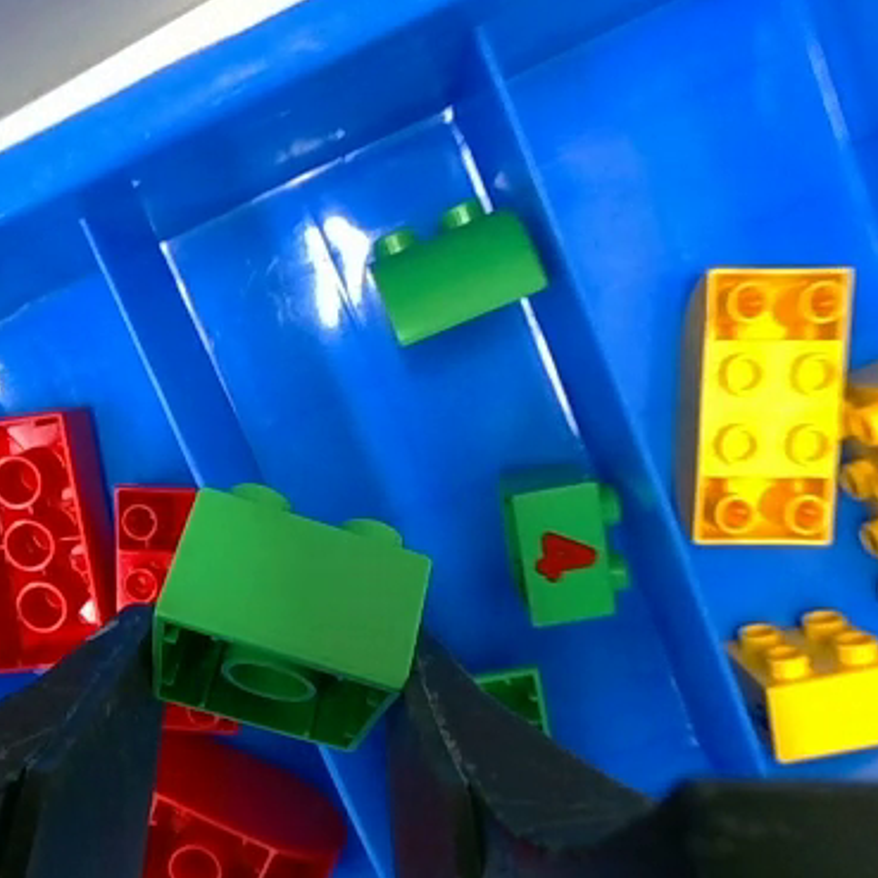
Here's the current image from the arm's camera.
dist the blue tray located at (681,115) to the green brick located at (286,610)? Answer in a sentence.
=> It comes to 0.177 m.
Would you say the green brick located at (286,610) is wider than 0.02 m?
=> Yes
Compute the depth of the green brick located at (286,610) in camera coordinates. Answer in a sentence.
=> That's 0.112 m.
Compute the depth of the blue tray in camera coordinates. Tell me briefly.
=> 0.219 m from the camera.
